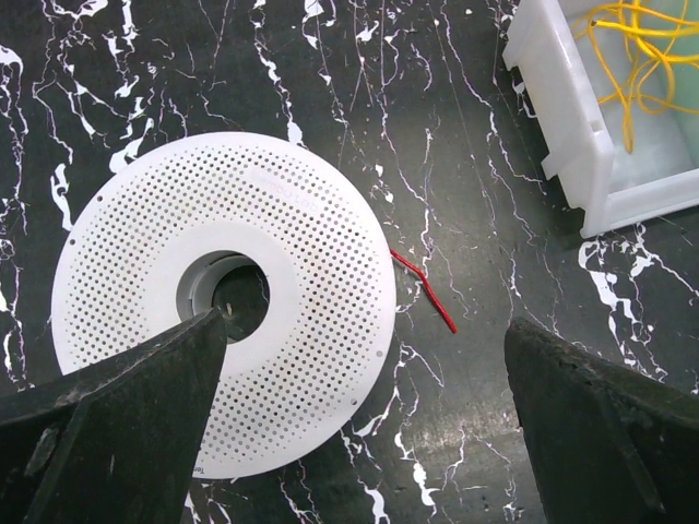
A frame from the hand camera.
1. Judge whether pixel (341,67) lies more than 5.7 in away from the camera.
Yes.
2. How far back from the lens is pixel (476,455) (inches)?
Approximately 12.4 in.
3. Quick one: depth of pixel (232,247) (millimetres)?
Around 278 mm.
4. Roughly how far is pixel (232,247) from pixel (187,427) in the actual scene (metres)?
Straight line: 0.168 m.
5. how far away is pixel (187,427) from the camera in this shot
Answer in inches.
Somewhere near 4.8 in.
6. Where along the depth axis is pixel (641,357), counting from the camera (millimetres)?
It's about 318 mm away.
